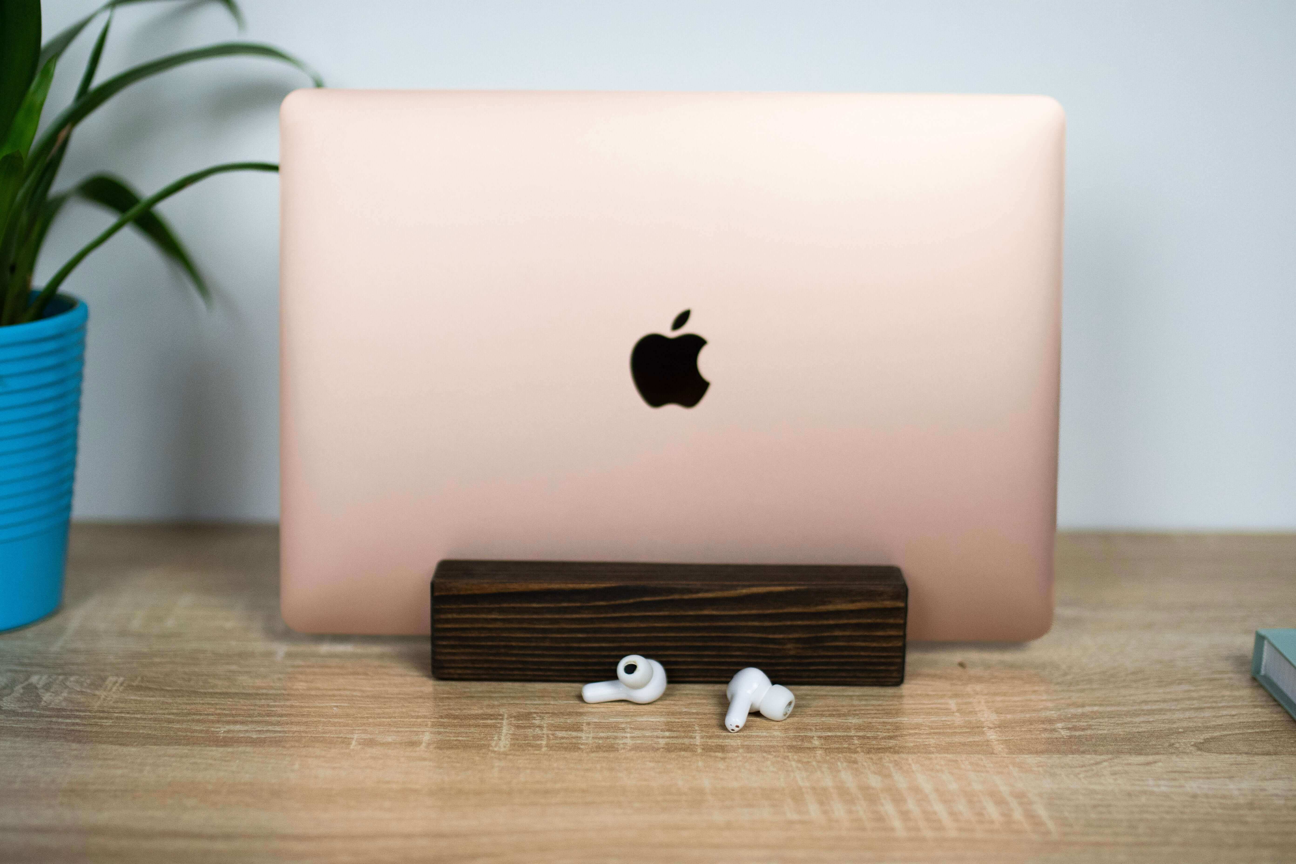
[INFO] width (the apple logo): 33 millimeters.
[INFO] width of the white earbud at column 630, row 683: 18 millimeters.
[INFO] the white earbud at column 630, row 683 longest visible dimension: 32 millimeters.
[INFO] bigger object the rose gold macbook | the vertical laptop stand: The rose gold macbook.
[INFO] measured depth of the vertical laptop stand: 543 millimeters.
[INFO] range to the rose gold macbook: 551 millimeters.
